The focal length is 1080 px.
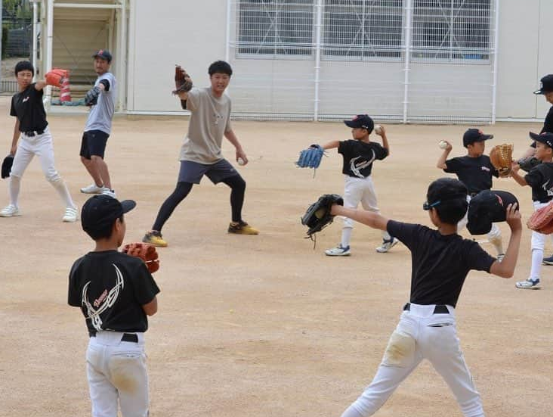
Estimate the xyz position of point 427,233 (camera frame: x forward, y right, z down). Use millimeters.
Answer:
(5531, 769, 127)

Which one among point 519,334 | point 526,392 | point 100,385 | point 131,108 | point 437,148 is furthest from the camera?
point 131,108

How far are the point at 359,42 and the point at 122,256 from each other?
23.7 metres

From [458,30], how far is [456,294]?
23.6m

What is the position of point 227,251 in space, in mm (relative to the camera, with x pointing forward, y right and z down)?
(11796, -532, 470)

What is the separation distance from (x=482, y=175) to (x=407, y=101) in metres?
17.7

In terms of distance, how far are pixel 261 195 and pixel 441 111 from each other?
1362cm

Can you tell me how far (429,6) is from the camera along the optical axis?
2819 centimetres

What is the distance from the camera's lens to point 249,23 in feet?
91.0

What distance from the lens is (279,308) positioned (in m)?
9.21

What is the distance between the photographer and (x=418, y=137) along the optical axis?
25.3 metres

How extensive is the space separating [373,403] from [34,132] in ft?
28.0

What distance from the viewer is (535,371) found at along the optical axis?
756cm

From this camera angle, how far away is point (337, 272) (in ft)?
35.7

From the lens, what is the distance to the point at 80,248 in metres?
11.6

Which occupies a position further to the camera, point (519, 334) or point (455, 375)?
point (519, 334)

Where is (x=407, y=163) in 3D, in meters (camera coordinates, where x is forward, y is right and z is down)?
(20.31, 2.45, -0.85)

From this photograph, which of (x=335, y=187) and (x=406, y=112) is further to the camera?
(x=406, y=112)

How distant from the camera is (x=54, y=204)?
14.6 meters

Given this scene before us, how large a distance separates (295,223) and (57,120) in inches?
547

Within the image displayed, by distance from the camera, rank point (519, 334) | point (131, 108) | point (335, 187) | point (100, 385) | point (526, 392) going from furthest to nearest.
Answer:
point (131, 108) > point (335, 187) > point (519, 334) > point (526, 392) > point (100, 385)

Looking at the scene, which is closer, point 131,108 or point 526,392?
point 526,392

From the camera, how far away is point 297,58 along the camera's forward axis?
91.5 ft
